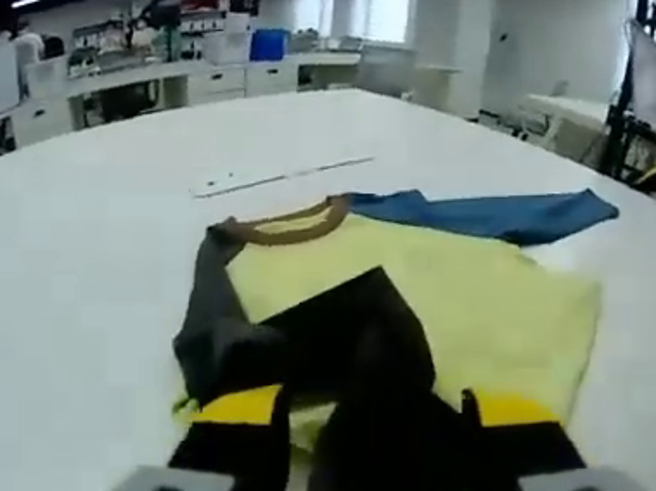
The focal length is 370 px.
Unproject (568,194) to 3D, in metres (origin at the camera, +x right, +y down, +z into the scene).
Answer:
(0.393, -0.084, 0.504)

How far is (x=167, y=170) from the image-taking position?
52.3cm

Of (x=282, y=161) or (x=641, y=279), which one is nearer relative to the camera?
(x=641, y=279)

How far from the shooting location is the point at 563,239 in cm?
38.8

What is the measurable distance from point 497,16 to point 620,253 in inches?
218.23

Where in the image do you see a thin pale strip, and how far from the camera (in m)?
[277, 177], 0.500 m

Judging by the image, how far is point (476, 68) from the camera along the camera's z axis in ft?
13.418

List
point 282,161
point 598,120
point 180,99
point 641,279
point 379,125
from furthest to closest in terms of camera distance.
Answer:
point 180,99 > point 598,120 > point 379,125 > point 282,161 > point 641,279

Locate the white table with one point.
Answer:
(9, 282)

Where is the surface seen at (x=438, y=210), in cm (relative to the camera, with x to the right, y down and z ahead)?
(13.2, -4.3, 42.3)

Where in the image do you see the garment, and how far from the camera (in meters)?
(450, 308), 0.274 meters

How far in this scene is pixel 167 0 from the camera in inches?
200.81

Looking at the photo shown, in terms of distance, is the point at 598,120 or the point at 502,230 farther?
the point at 598,120

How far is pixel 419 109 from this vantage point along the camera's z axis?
971mm

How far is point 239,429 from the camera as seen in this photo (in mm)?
89

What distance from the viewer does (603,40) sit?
10.359ft

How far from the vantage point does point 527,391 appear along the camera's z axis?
0.643ft

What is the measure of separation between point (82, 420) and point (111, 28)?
653.9cm

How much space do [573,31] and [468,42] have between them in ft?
5.220

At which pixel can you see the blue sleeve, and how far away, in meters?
[494, 213], 0.423 meters

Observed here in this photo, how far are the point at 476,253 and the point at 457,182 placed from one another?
0.673ft
